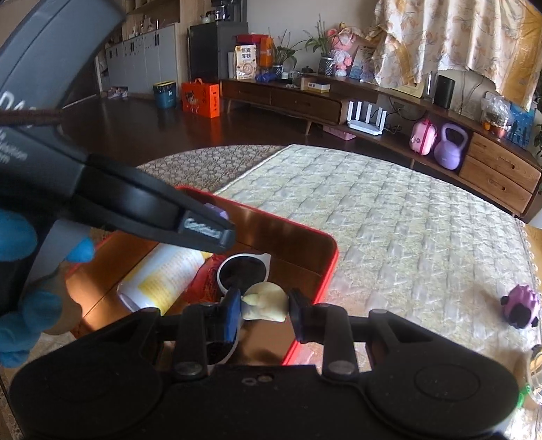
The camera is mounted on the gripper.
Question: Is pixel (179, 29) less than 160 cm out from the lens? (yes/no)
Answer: No

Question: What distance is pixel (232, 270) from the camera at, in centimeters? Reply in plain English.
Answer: The range from the camera to pixel (232, 270) is 22.0 cm.

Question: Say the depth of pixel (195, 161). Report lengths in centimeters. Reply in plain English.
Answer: Pixel (195, 161) is at a depth of 45.9 cm.

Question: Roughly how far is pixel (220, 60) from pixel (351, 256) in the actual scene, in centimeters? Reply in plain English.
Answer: The segment joining pixel (220, 60) and pixel (351, 256) has a length of 229.2 cm.

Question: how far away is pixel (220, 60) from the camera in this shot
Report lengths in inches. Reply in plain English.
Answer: In camera coordinates, pixel (220, 60) has a depth of 77.3 in.

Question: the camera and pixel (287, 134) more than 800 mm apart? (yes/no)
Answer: Yes

